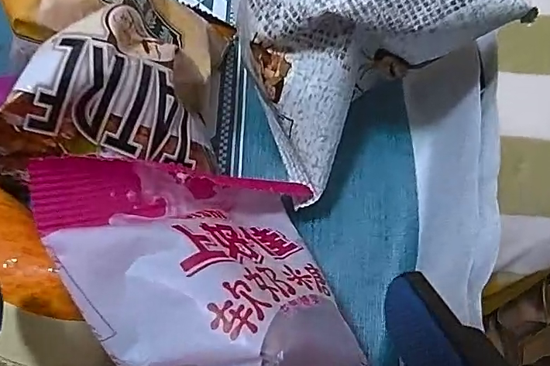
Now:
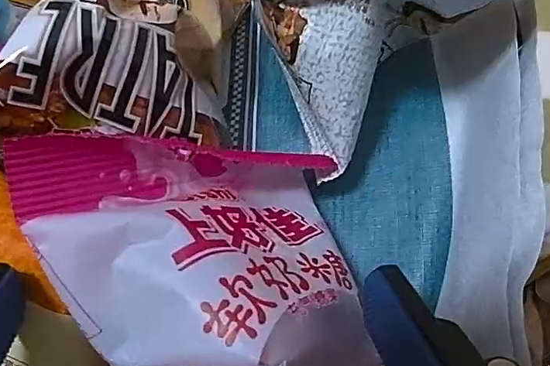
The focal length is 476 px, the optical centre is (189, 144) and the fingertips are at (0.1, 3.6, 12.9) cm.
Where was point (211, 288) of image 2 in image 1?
[216, 291]
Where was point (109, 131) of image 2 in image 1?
[114, 156]
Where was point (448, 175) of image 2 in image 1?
[415, 202]
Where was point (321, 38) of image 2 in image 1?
[304, 80]
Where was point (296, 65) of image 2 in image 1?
[280, 103]
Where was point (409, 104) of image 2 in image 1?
[381, 139]
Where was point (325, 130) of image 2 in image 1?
[303, 161]
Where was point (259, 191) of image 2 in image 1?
[245, 213]
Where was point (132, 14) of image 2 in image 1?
[137, 52]
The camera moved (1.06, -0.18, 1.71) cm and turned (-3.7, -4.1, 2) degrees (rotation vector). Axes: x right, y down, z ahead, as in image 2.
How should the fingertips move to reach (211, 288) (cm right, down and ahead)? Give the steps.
Match in image 1: (216, 291)
Lens distortion: small
Corrected for the turn = (216, 291) rotated by (3.7, 4.1, -2) degrees = (254, 257)
Disparity in x = 254 - 211 = 43 px
Pixels from centre = 254 - 189 = 65 px
Depth = (focal length * move right - pixels from centre * move ahead) / disparity = (476 * 1.06 - 65 * 1.71) / 43 = (504.56 - 111.15) / 43 = 393.41 / 43 = 9.1 cm
Right of the camera = (x - centre x) * depth / focal length = (211 - 189) * 9.1 / 476 = 0.4 cm
Down from the camera = (y - centre y) * depth / focal length = (288 - 144) * 9.1 / 476 = 2.8 cm
From the fingertips = (right, down, depth) - fingertips = (0.4, 2.8, 9.1) - (0.1, 3.6, 12.9) = (0.3, -0.8, -3.8) cm
If I closed now, would that point be between the fingertips? maybe
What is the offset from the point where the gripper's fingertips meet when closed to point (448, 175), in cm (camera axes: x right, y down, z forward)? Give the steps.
Match in image 1: (415, 202)
Lens distortion: too large to triangulate
Depth by eye: about 14.5 cm
Right of the camera: about 8.8 cm
Down from the camera: about 1.0 cm
From the fingertips = (right, down, depth) - fingertips = (8.8, 1.0, 14.5) - (0.1, 3.6, 12.9) = (8.7, -2.6, 1.6) cm
If I closed now, would that point be between the fingertips? no
